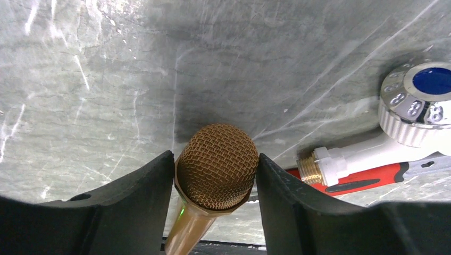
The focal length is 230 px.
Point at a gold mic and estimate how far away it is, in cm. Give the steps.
Position in the image: (216, 163)
Edges: (175, 186), (248, 196)
Apparent size = √((248 - 175)² + (196 - 186)²) = 74 px
Physical size ≈ 4.3 cm
Depth = focal length × physical size / apparent size = 230 × 4.3 / 74 = 13.4 cm
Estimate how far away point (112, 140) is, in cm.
15.5
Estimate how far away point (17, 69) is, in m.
0.114
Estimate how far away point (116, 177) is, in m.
0.189
